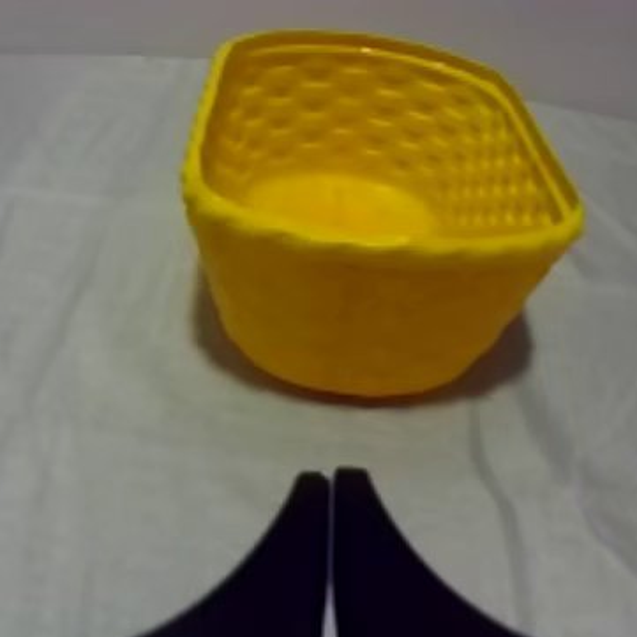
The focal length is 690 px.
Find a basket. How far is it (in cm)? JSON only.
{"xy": [385, 205], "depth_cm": 46.0}
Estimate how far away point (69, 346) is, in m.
0.335
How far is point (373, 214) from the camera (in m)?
0.452
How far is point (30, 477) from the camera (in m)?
0.278
